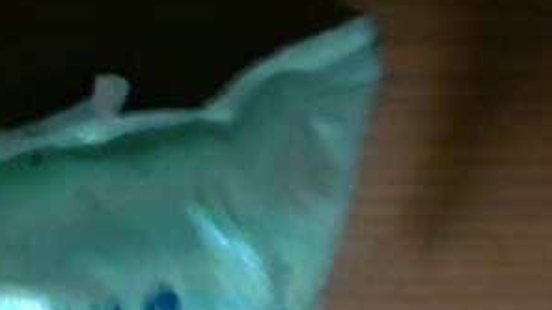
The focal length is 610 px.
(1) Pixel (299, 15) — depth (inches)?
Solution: approx. 3.6 in
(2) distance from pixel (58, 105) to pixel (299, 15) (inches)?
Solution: approx. 1.5 in
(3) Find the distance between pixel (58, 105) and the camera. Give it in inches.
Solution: approx. 3.6 in
